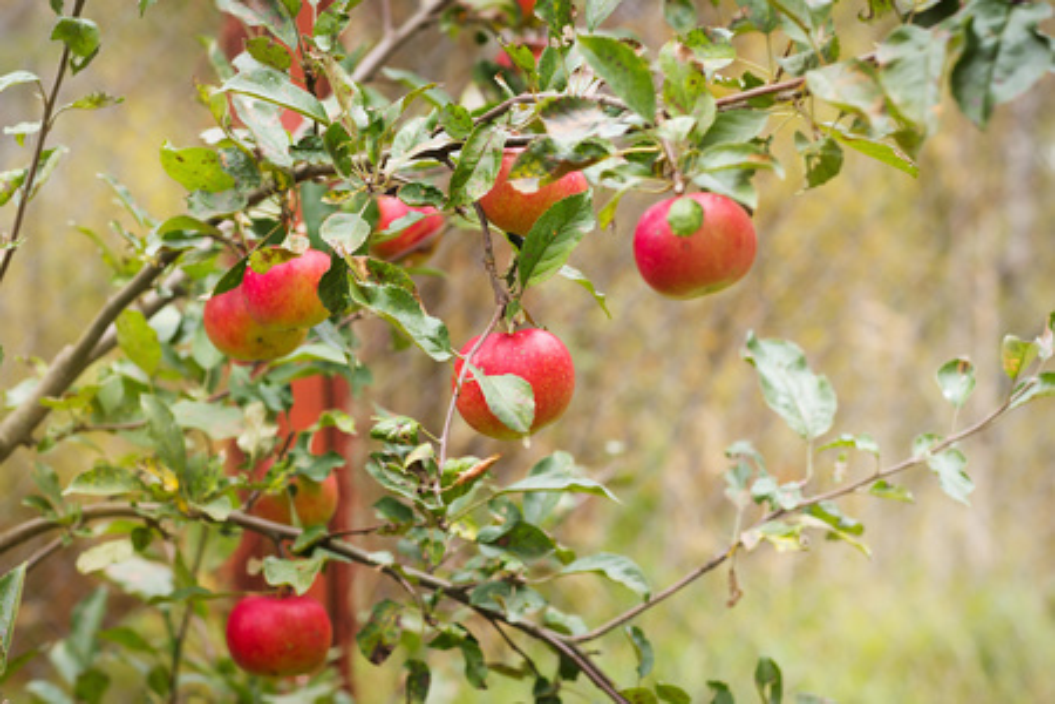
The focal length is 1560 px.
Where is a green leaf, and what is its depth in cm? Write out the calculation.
Pixel: (559, 484)
Endpoints: (502, 489), (613, 493)
Span in pixels = √((613 − 502)² + (493 − 489)²) = 111 px
Physical span ≈ 6.7 cm
Distance from the camera = focal length × physical span ÷ span in pixels = 1560 × 6.7 ÷ 111 = 94.2 cm
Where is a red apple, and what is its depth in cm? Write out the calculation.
Pixel: (695, 249)
Endpoints: (636, 259), (753, 235)
Span in pixels = √((753 − 636)² + (259 − 235)²) = 119 px
Physical span ≈ 6.9 cm
Distance from the camera = focal length × physical span ÷ span in pixels = 1560 × 6.9 ÷ 119 = 90.5 cm
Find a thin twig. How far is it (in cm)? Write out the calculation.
Pixel: (777, 515)
Endpoints: (570, 641), (1011, 402)
Span in pixels = √((1011 − 570)² + (641 − 402)²) = 502 px
Physical span ≈ 36.1 cm
Distance from the camera = focal length × physical span ÷ span in pixels = 1560 × 36.1 ÷ 502 = 112.2 cm
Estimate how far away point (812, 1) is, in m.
0.85
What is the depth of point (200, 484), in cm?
109.7
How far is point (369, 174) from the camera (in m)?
0.88
